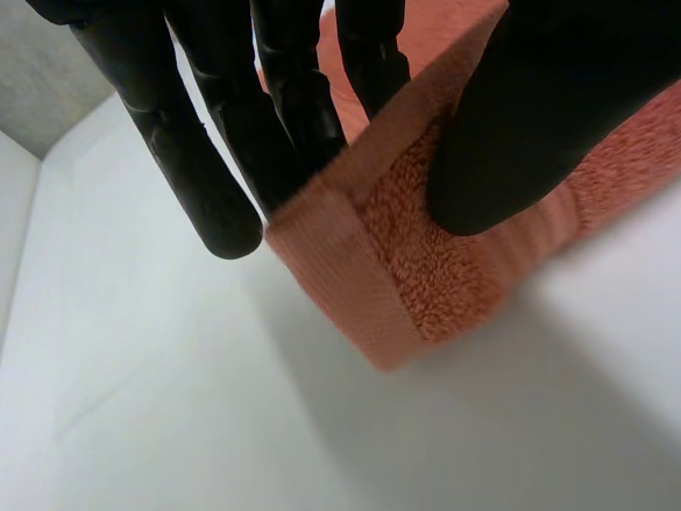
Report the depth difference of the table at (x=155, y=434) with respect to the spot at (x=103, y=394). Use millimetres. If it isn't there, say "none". -36 mm.
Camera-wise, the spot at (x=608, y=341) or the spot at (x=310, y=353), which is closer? The spot at (x=608, y=341).
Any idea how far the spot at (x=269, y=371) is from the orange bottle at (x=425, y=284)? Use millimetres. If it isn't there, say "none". none
